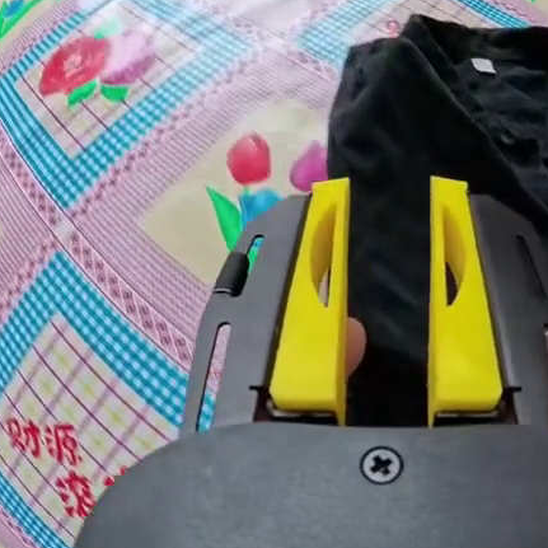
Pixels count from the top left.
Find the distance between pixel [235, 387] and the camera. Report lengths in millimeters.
Somewhere near 76 mm.
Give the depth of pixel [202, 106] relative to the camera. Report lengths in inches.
Around 13.0 in.
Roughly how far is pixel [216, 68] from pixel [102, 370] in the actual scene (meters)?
Around 0.302 m.
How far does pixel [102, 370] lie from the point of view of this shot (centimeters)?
It's 28.9 cm away.
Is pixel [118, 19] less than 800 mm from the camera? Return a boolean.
true
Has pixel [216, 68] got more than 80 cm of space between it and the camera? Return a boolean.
false
